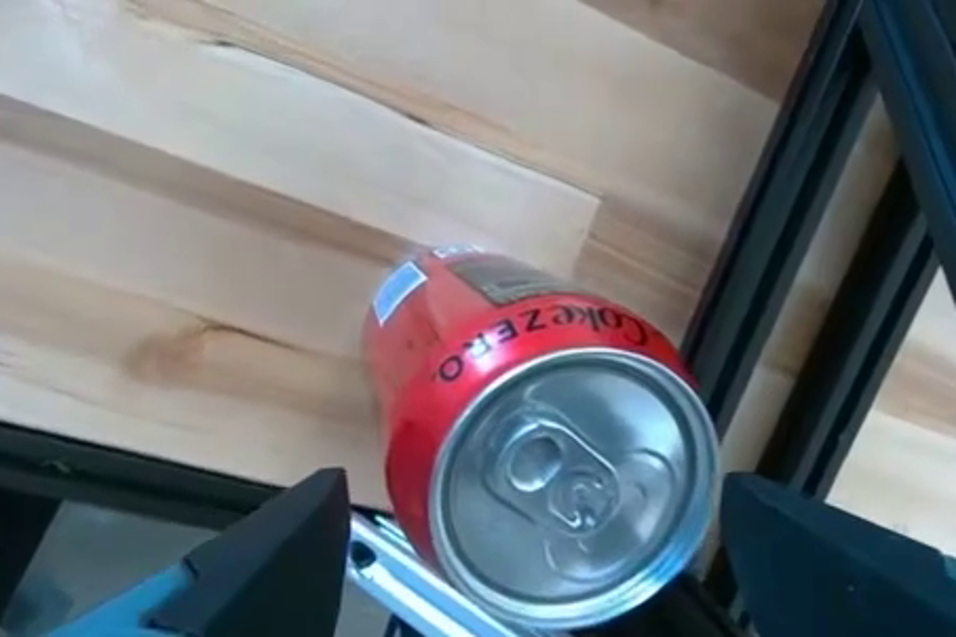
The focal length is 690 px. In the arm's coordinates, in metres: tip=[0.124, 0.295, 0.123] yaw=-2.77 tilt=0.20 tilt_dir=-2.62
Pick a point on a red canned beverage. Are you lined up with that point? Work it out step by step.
Red canned beverage: at (518, 401)
Going straight down, the gripper lands at: (533, 463)
Gap right in the picture ≈ -0.003 m
Gap up in the picture ≈ 0.012 m
Picture right, in the arm's axes = (cos(yaw), sin(yaw)) = (cos(-2.77), sin(-2.77)) = (-0.932, -0.363)
Picture up, in the arm's axes = (-sin(yaw), cos(yaw)) = (0.363, -0.932)
Move = gap right · picture right + gap up · picture up = -0.003 · (-0.932, -0.363) + 0.012 · (0.363, -0.932) = (0.007, -0.010) m
Target = tip + move = (0.124, 0.295) + (0.007, -0.010) = (0.131, 0.285) m
Distance to move = √(0.007² + (-0.010)²) = 0.012 m
Lined up (within 0.02 m)? 0.012 < 0.02, so yes
